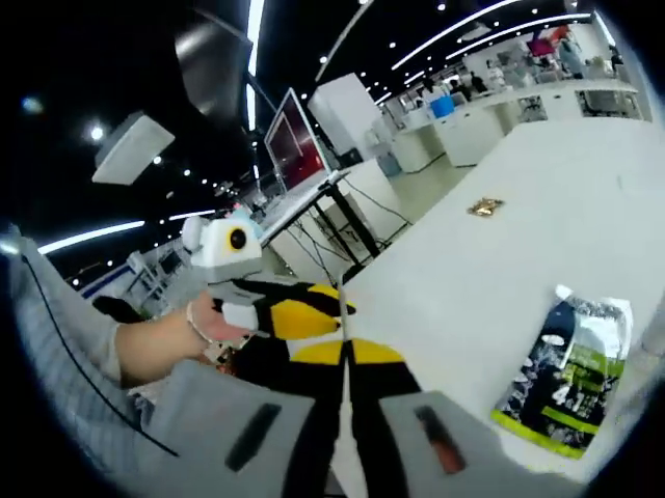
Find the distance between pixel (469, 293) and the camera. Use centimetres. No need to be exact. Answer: I'd say 24cm.
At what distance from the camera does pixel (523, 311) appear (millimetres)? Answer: The depth is 168mm.
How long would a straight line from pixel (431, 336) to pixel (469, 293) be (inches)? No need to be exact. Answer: Best guess: 3in.
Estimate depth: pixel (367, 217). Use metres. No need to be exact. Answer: I'd estimate 2.00m.
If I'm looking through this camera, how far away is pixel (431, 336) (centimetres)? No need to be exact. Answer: Approximately 23cm.
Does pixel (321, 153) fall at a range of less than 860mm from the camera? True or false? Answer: true
